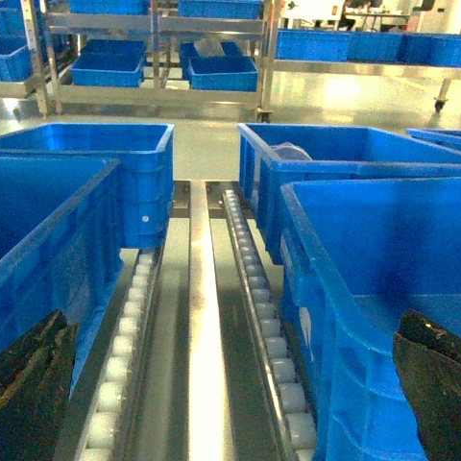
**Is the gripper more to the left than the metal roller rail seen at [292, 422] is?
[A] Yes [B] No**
A

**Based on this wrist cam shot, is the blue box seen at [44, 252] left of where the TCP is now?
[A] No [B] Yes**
B

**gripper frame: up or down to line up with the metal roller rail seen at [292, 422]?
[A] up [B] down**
B

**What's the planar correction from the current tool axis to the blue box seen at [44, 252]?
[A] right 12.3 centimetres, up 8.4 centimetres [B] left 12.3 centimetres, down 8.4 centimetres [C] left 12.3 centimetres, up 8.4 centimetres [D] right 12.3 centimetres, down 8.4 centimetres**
B

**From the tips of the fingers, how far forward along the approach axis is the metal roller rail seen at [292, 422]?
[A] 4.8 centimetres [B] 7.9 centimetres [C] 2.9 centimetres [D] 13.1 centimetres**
D

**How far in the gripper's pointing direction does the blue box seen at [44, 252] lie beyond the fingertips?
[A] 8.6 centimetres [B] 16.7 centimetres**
B

